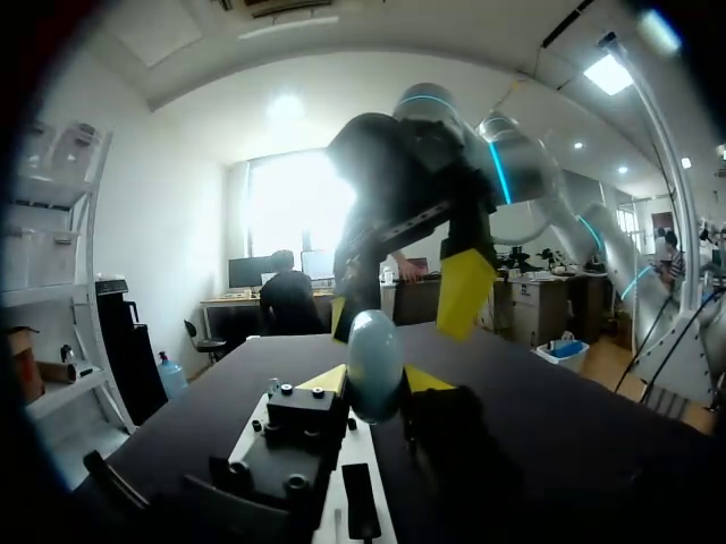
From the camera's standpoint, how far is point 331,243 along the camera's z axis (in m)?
2.810

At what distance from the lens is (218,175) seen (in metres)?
2.342

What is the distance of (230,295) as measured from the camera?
7.554 feet

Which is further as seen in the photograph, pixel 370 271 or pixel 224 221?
pixel 224 221

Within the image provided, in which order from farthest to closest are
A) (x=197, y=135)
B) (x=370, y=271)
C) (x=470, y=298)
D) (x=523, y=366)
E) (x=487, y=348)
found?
(x=197, y=135), (x=487, y=348), (x=523, y=366), (x=370, y=271), (x=470, y=298)

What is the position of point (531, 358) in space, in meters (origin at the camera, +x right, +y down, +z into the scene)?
(0.293, 0.151, 0.355)

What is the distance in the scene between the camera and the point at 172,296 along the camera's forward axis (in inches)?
63.26

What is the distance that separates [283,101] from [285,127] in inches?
17.81

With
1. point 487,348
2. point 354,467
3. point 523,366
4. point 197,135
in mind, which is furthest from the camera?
point 197,135

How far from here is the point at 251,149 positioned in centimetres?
235.4

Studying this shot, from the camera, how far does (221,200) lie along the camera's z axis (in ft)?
8.128

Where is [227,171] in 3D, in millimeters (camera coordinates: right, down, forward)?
(-1971, -1423, 2547)

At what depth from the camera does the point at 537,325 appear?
4.634 ft

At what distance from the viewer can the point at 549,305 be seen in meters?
1.376

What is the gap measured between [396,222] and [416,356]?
362mm

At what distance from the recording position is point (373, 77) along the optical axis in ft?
5.009

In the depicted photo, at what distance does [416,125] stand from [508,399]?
34.5cm

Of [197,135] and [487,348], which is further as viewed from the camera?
[197,135]

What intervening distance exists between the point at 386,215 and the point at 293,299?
1533mm

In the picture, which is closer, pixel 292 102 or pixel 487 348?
pixel 487 348

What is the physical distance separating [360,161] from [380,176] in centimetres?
1.8

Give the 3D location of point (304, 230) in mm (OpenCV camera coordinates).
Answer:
(-836, -564, 2766)

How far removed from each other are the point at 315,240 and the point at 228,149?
165.5 cm
